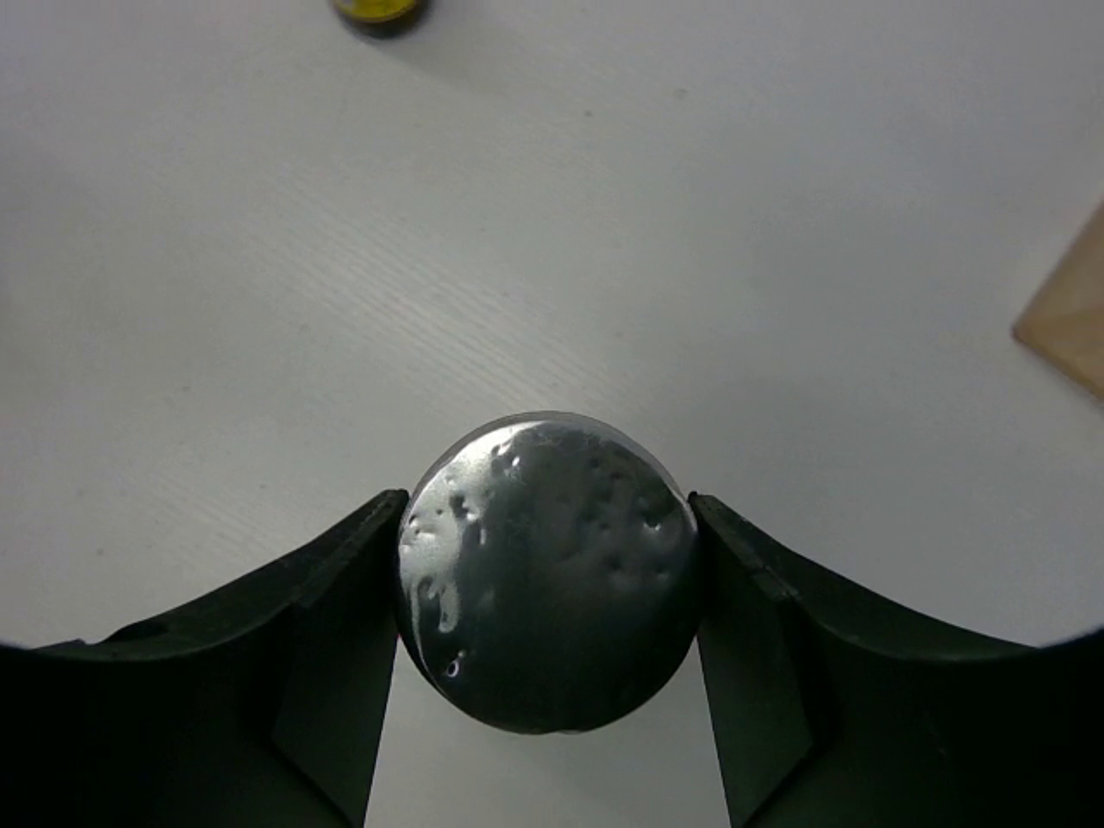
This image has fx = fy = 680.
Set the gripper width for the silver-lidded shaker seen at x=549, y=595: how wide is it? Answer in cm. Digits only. 5.2
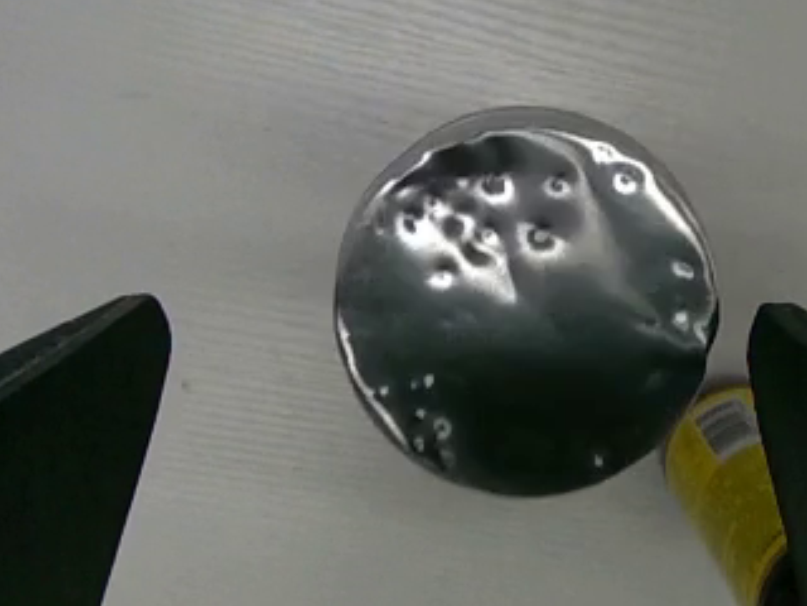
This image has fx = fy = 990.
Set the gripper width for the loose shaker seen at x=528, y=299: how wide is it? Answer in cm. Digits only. 5.4
